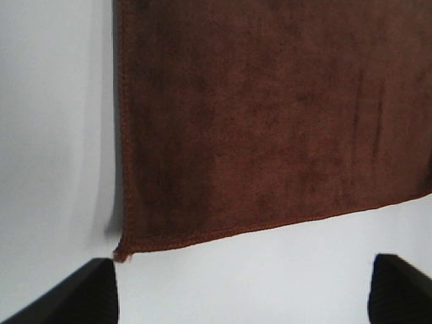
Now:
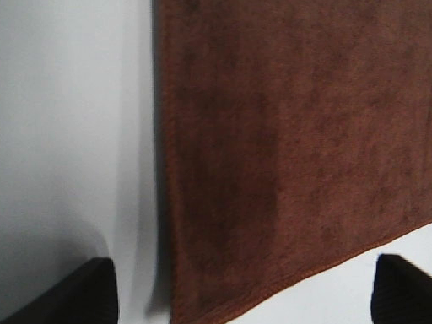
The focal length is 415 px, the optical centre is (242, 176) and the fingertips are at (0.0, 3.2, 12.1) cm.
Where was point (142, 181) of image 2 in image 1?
[102, 132]
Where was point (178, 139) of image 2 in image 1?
[131, 101]
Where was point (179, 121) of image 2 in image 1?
[132, 87]
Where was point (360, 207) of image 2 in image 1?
[292, 183]
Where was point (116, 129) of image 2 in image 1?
[83, 88]
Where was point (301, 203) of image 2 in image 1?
[237, 169]
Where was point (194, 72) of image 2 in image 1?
[144, 53]
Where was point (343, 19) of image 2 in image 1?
[270, 30]
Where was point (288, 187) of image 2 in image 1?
[225, 154]
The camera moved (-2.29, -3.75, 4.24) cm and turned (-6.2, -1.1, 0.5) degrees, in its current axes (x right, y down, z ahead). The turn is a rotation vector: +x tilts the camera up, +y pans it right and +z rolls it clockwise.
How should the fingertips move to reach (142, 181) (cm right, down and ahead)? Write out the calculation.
Match in image 1: (102, 132)
Lens distortion: small
Corrected for the turn = (102, 132) rotated by (6.2, 1.1, -0.5) degrees = (108, 88)
Shift in y = 88 - 181 = -93 px
Pixels from centre = 88 - 176 = -88 px
Depth = (focal length * move down - pixels from centre * move ahead) / shift = (415 * (-3.75) - (-88) * 4.24) / (-93) = (-1556.25 - (-373.12)) / (-93) = -1183.13 / (-93) = 12.7 cm
Right of the camera = (x - centre x) * depth / focal length = (142 - 242) * 12.7 / 415 = -3.1 cm
Down from the camera = (y - centre y) * depth / focal length = (181 - 176) * 12.7 / 415 = 0.2 cm
Offset = (right, down, depth) - fingertips = (-3.1, 0.2, 12.7) - (0.0, 3.2, 12.1) = (-3.1, -3.0, 0.6) cm
Between the fingers? no
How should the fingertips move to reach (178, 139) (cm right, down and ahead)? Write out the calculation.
Match in image 1: (131, 101)
Lens distortion: small
Corrected for the turn = (131, 101) rotated by (6.2, 1.1, -0.5) degrees = (136, 55)
Shift in y = 55 - 139 = -84 px
Pixels from centre = 55 - 176 = -121 px
Depth = (focal length * move down - pixels from centre * move ahead) / shift = (415 * (-3.75) - (-121) * 4.24) / (-84) = (-1556.25 - (-513.04)) / (-84) = -1043.21 / (-84) = 12.4 cm
Right of the camera = (x - centre x) * depth / focal length = (178 - 242) * 12.4 / 415 = -1.9 cm
Down from the camera = (y - centre y) * depth / focal length = (139 - 176) * 12.4 / 415 = -1.1 cm
Offset = (right, down, depth) - fingertips = (-1.9, -1.1, 12.4) - (0.0, 3.2, 12.1) = (-1.9, -4.3, 0.3) cm
Between the fingers? no
